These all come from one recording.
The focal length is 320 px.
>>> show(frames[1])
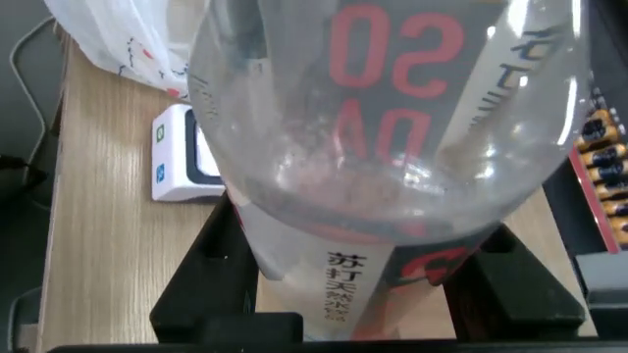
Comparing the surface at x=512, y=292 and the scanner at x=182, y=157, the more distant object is the scanner at x=182, y=157.
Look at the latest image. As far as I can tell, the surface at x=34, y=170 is 34 inches from the camera.
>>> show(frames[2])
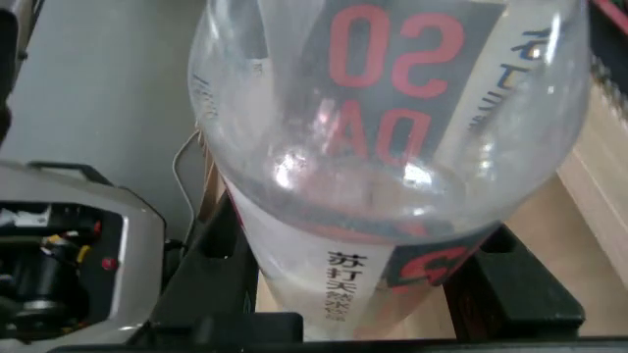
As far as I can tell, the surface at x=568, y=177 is 14 inches from the camera.
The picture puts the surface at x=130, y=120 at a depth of 48 inches.
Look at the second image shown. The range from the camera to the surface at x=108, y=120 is 47 inches.
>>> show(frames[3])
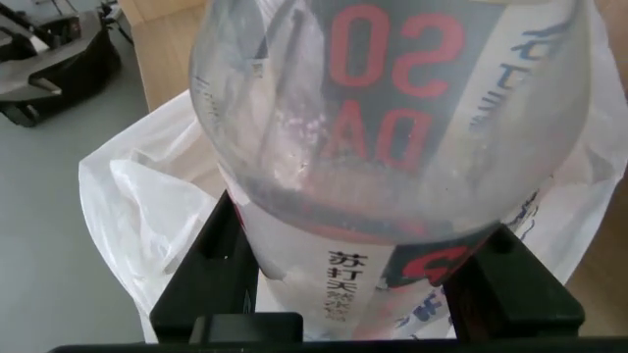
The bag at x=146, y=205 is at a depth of 8 inches.
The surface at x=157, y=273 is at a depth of 7 inches.
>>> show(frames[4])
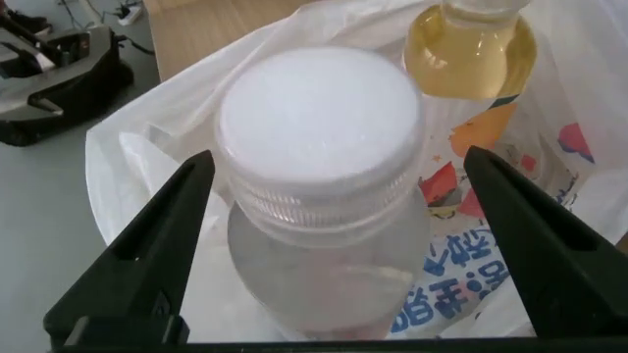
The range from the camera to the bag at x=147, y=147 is 8 inches.
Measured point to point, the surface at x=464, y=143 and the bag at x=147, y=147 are 8 inches apart.
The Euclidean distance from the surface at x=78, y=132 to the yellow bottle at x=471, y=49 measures 62 inches.
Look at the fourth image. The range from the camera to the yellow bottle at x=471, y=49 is 6 inches.
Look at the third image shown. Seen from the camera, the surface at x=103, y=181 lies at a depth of 9 inches.
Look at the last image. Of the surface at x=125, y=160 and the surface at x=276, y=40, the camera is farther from the surface at x=276, y=40.
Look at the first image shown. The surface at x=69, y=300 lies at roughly 11 inches from the camera.
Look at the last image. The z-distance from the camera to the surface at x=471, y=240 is 10 inches.
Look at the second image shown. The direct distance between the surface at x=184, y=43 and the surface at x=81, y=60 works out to 17 inches.
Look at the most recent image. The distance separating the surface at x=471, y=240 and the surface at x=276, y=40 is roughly 8 inches.
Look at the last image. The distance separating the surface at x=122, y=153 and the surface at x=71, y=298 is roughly 7 inches.
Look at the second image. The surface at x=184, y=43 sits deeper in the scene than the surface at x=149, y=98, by 9 inches.
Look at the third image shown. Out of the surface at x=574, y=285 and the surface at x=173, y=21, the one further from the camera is the surface at x=173, y=21.
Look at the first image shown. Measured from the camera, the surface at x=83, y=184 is 12 inches away.
